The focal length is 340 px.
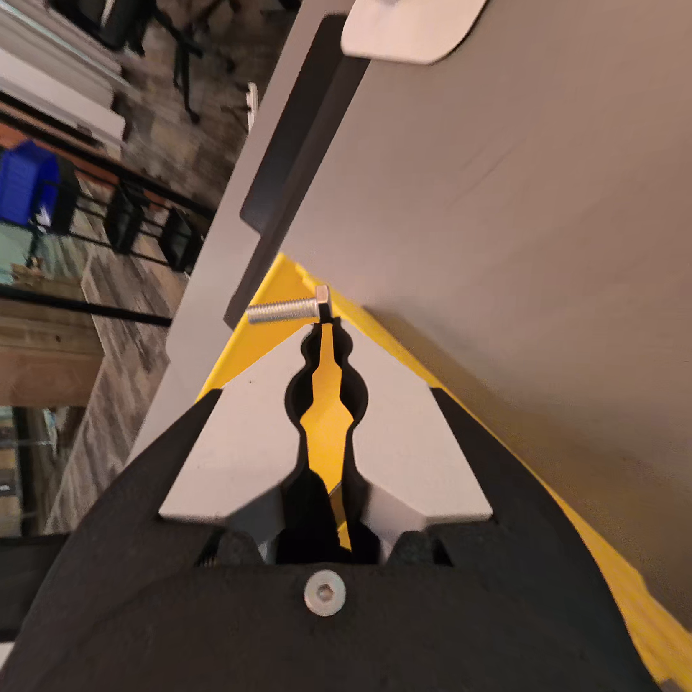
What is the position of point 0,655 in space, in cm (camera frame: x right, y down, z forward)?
(-337.9, 301.8, 298.7)

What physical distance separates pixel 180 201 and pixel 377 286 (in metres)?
1.899

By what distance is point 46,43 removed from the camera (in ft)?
9.189

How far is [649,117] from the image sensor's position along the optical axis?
0.708ft

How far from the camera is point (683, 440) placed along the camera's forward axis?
18.6 centimetres

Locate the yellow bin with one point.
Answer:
[387,340]

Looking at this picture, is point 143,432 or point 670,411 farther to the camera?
point 143,432

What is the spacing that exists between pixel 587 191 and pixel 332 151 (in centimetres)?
25.5

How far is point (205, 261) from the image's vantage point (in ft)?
1.739

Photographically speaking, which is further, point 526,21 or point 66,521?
point 66,521

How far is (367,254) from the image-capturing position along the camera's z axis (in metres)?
0.332

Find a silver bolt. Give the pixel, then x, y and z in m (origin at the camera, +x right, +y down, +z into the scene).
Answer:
(284, 309), at (-0.028, -0.016, 0.146)

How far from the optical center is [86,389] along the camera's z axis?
111.99 inches

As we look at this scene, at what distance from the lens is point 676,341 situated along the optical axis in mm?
194

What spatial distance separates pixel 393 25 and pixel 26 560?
4.696ft

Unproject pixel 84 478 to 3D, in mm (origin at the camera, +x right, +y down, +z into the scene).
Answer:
(-2326, 1170, 2817)

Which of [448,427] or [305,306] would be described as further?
[305,306]

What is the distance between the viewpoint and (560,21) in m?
0.253

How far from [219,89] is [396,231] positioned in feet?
7.894
